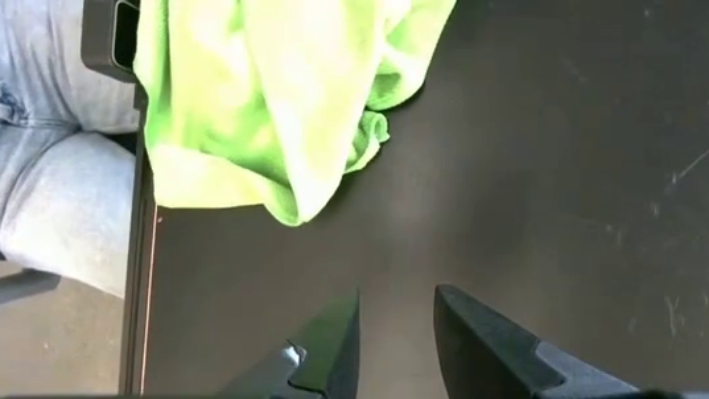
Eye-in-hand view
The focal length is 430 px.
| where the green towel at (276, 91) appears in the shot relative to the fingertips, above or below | above |
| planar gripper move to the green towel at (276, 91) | left: 64 millimetres and up: 48 millimetres |
